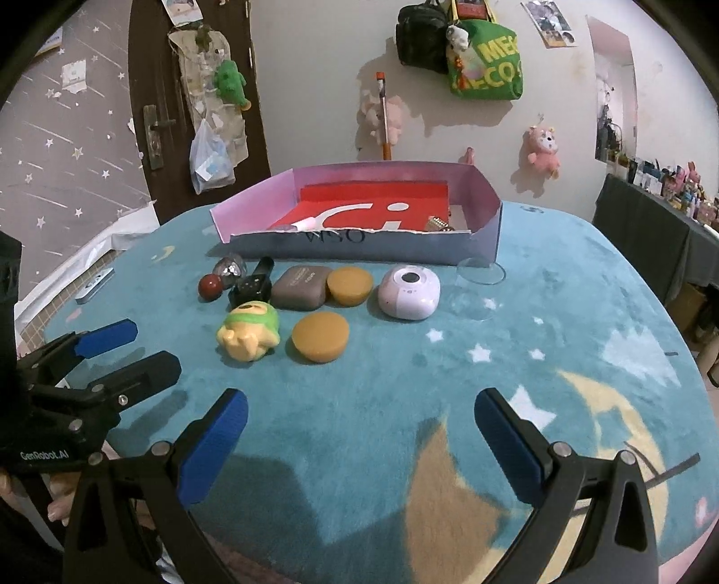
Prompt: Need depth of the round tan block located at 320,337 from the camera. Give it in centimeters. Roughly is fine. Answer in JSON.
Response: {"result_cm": 17}

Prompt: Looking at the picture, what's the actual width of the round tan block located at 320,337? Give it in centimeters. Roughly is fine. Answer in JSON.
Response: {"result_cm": 4}

